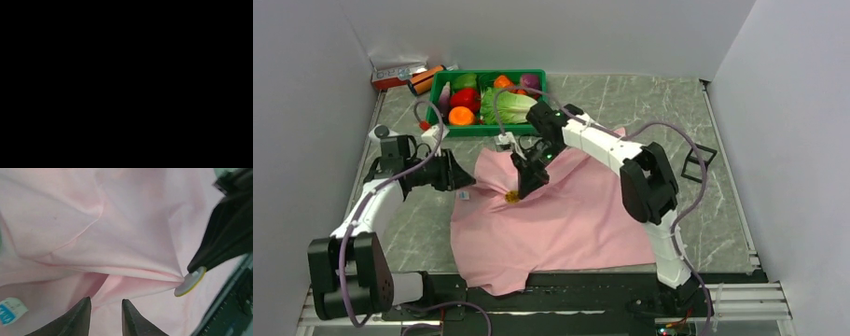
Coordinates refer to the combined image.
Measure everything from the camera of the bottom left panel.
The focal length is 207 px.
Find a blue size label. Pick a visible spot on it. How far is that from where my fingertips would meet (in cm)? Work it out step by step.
Where the fingertips would meet: pixel (105, 303), depth ≈ 14.9 cm
Blue size label: pixel (9, 312), depth ≈ 21.6 cm
Forward = object depth - fingertip depth = 21.6 - 14.9 = 6.7 cm
Right of the fingertips ≈ -10.5 cm
Down from the fingertips ≈ 1.8 cm
Straight-line distance = sqrt(forward^2 + right^2 + down^2) = sqrt(6.7^2 + (-10.5)^2 + 1.8^2) = 12.6 cm
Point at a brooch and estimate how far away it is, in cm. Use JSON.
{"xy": [189, 282], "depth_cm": 21.8}
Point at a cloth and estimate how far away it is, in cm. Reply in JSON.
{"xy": [78, 214], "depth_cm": 25.8}
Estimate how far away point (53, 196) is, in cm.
23.9
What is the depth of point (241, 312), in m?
0.533
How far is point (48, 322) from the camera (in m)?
0.239
